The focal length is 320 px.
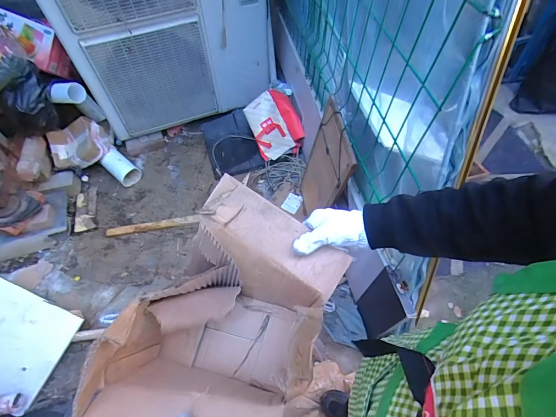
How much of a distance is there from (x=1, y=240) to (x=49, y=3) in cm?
102.4

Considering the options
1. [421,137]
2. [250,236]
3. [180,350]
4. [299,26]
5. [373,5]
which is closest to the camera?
[250,236]

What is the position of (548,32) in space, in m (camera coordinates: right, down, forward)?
(1.499, -0.976, 1.769)

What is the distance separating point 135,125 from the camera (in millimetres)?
1793

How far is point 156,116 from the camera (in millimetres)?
1807

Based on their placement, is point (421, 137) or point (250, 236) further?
point (421, 137)

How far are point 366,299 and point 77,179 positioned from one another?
5.229 ft

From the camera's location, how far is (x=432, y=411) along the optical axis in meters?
0.232

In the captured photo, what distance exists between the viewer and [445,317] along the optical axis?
1346mm

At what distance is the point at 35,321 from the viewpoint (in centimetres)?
125.9

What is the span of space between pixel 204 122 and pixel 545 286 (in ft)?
6.489

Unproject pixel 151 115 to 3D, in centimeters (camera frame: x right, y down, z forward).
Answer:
(-71.1, -52.4, 179.4)

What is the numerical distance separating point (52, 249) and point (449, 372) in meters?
1.794

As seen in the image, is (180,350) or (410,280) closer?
(180,350)

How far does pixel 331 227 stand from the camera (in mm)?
482

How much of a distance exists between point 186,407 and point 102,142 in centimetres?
172.3

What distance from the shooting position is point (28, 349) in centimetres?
123.0

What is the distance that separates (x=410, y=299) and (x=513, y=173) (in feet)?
4.264

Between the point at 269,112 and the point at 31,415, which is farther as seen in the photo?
the point at 269,112

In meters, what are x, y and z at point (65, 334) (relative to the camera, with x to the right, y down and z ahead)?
(-0.851, 0.504, 1.273)

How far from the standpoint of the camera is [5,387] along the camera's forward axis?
1185 mm

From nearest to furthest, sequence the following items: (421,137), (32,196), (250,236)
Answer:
(250,236) → (421,137) → (32,196)

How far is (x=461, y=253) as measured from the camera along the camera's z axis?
42.7cm
